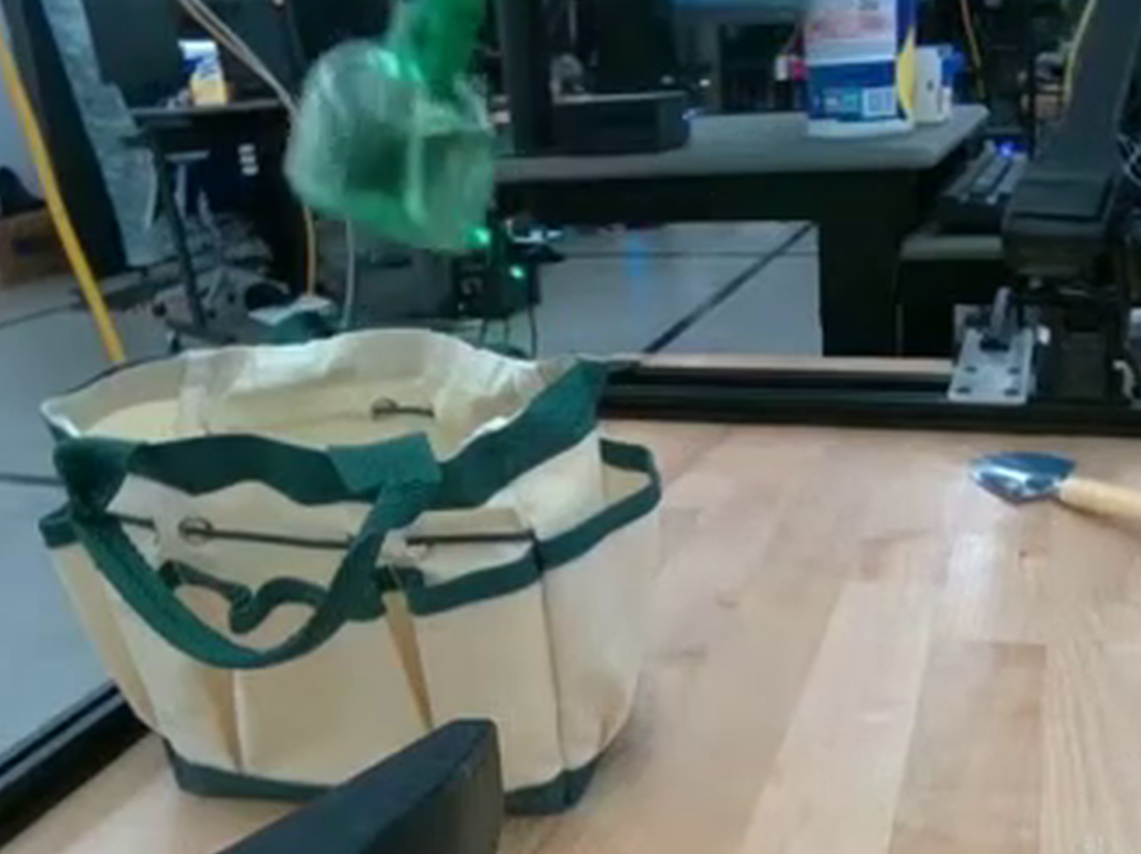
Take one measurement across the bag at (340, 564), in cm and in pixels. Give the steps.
True size ≈ 19.0 cm
Edge pixels: (49, 548), (650, 581)
Size in pixels = √((650 − 49)² + (581 − 548)²) = 602 px
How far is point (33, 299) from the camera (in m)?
5.440
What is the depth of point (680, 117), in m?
1.171
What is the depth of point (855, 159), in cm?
105.2
